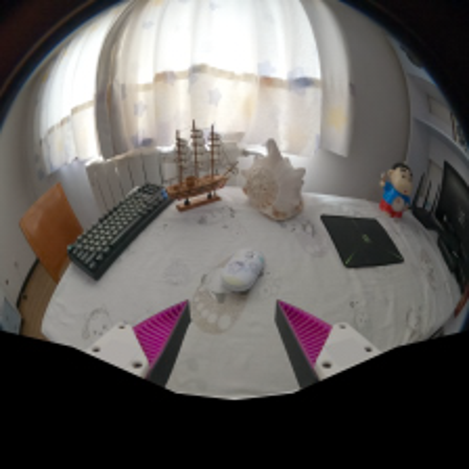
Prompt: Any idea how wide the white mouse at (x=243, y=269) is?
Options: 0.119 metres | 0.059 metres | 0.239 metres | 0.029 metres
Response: 0.059 metres

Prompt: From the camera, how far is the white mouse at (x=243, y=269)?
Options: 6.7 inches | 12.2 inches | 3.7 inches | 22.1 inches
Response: 12.2 inches

